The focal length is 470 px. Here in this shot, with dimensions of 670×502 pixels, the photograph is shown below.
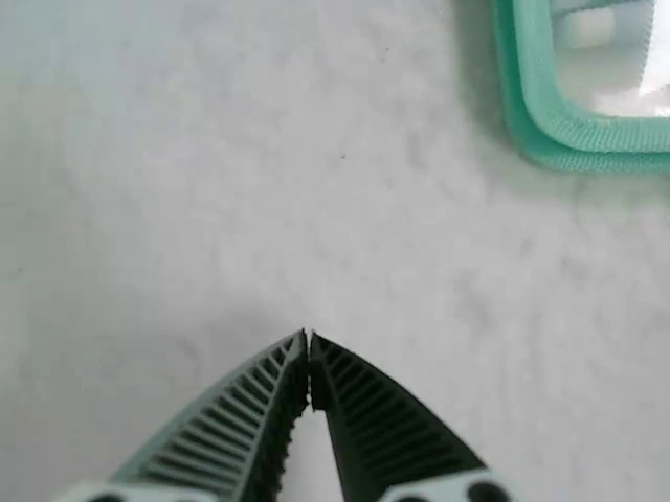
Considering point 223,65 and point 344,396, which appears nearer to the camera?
point 344,396

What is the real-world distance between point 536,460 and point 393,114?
14.4cm

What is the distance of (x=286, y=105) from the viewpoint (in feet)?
0.621

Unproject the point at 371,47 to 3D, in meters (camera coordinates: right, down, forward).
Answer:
(0.014, -0.085, 0.195)

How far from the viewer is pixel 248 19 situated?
0.193m

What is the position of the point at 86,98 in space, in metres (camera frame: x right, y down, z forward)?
(-0.102, -0.064, 0.194)

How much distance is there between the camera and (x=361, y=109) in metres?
0.193

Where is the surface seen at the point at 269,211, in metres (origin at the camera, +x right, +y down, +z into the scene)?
(-0.026, -0.017, 0.185)

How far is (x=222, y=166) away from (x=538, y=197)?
0.125 meters

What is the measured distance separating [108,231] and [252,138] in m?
0.069

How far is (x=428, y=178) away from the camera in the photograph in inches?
7.33

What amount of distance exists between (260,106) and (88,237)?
0.087m

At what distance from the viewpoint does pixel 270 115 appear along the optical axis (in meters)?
0.188

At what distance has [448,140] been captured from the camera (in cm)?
18.8

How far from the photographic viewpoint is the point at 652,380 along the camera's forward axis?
0.587 ft

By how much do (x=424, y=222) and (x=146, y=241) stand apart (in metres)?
0.111

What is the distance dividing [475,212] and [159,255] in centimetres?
12.4

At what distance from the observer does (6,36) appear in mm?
199

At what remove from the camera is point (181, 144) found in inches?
7.61

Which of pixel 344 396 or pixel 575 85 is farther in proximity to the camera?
pixel 575 85
